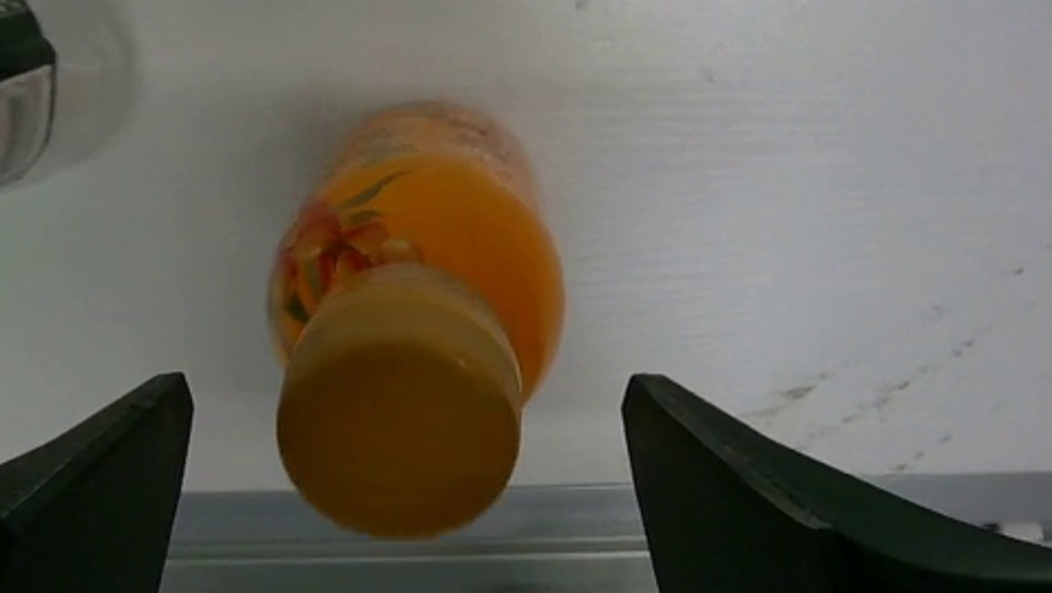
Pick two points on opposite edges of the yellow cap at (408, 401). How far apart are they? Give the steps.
Physical size: about 3.6 cm
Opposite edges: (281, 401), (520, 401)
Apparent size = 520 - 281 = 239 px
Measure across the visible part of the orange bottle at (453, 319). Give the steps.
Physical size: about 5.7 cm
Opposite edges: (272, 319), (562, 319)
Apparent size = 562 - 272 = 290 px
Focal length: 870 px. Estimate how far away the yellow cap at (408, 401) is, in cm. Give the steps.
Distance from the camera = focal length * physical size / apparent size = 870 * 3.6 / 239 = 13.1 cm
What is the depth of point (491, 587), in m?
0.288
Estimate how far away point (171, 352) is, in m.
0.263
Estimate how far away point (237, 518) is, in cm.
28.4
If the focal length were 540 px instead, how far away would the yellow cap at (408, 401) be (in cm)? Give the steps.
Distance from the camera = focal length * physical size / apparent size = 540 * 3.6 / 239 = 8.1 cm
